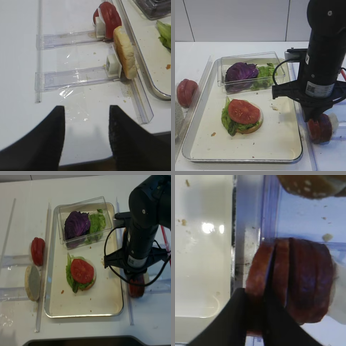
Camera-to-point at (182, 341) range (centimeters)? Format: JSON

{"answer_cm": 18.7}

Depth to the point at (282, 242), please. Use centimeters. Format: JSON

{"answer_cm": 13.6}

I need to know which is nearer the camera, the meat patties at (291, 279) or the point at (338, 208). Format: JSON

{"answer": "meat patties at (291, 279)"}

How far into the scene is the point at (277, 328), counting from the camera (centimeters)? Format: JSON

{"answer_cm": 7.9}

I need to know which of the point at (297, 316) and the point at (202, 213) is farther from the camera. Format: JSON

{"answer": "point at (202, 213)"}

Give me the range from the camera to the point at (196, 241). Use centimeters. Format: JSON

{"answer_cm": 17.0}

